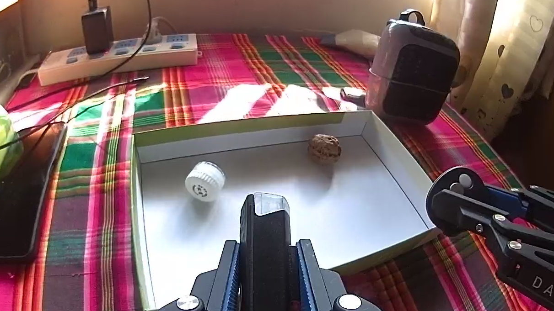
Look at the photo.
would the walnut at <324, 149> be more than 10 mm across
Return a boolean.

True

